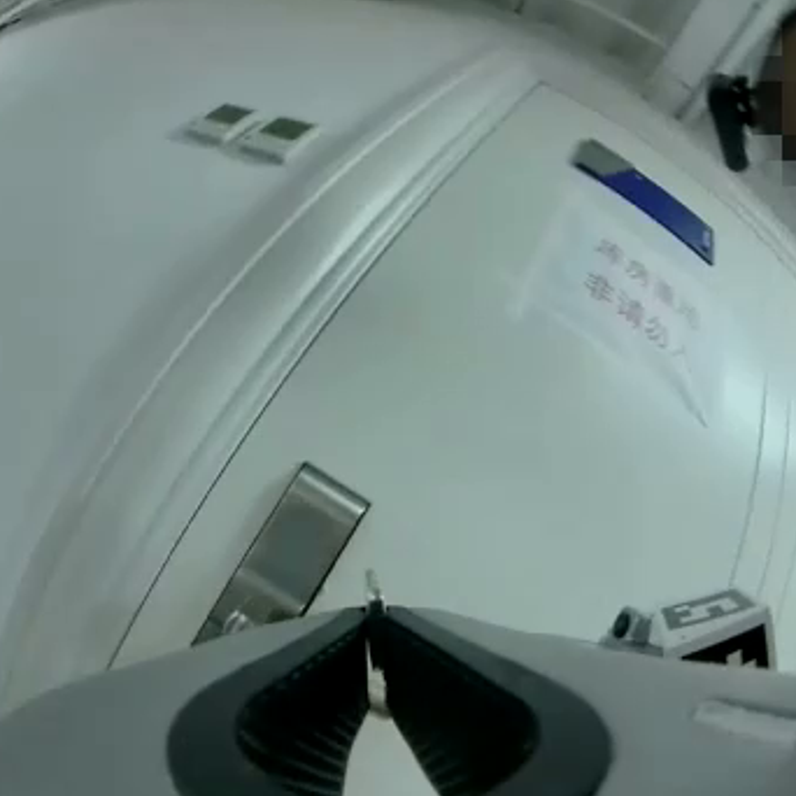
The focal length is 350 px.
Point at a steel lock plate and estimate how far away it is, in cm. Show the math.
Location: (287, 550)
Opposite edges: (247, 548), (320, 593)
Size in pixels = sqrt((320 - 247)**2 + (593 - 548)**2) = 86 px
Actual size ~ 7.1 cm
Depth = focal length * actual size / size in pixels = 350 * 7.1 / 86 = 28.9 cm
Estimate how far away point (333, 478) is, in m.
0.302
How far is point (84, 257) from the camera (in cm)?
33.3
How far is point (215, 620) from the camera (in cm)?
26.2
